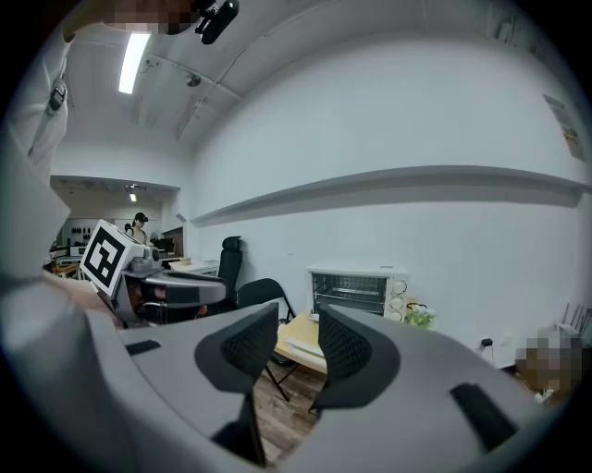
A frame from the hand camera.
Which is the closer of the two, the oven at (356, 292) or the spot at pixel (352, 218)?
the oven at (356, 292)
closer to camera: the spot at pixel (190, 174) or the spot at pixel (413, 293)?
the spot at pixel (413, 293)
I'd like the distance from the camera to the spot at pixel (430, 232). Roughly is fine.
65 cm
